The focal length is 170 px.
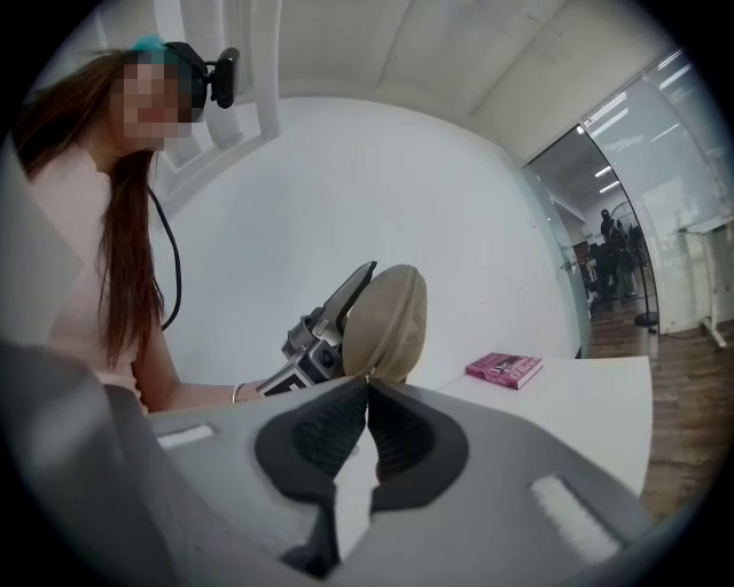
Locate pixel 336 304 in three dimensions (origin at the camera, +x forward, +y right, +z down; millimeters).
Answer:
(191, -35, 13)

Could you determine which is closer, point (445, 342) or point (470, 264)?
point (445, 342)

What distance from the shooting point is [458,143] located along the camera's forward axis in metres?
1.036

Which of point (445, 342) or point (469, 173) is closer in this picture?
point (445, 342)

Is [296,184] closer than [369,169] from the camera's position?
Yes

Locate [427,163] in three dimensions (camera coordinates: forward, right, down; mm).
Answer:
(832, 343, -746)

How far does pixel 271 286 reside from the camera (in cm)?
49.2

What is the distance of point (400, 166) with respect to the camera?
760mm

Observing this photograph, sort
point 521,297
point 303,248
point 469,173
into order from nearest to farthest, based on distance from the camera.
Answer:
point 303,248
point 521,297
point 469,173

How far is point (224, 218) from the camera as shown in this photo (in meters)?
0.484

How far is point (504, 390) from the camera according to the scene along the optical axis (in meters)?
0.408

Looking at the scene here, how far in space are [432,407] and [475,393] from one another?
0.572 m

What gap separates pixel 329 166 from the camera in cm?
64.5

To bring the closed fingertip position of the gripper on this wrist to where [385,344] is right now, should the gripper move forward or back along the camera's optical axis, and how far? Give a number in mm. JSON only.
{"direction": "forward", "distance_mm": 24}

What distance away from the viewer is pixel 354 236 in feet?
1.969

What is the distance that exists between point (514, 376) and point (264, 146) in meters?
1.328

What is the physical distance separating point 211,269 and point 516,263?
4.868 feet

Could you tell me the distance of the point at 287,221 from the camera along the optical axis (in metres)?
0.545

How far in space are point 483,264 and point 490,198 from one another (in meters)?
0.584

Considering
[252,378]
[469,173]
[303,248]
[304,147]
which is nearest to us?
[252,378]

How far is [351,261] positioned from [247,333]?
39.8 cm

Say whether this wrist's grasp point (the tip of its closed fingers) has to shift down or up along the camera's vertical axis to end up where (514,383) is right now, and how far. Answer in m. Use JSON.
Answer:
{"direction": "down", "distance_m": 0.217}

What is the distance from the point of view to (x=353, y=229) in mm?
605

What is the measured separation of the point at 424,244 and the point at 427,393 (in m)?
0.677

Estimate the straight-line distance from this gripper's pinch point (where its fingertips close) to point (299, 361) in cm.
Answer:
6.3

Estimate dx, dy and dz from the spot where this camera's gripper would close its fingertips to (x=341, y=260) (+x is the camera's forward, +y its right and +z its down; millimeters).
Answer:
(461, -81, -159)

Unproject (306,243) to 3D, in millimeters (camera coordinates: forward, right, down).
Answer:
(548, -203, -164)
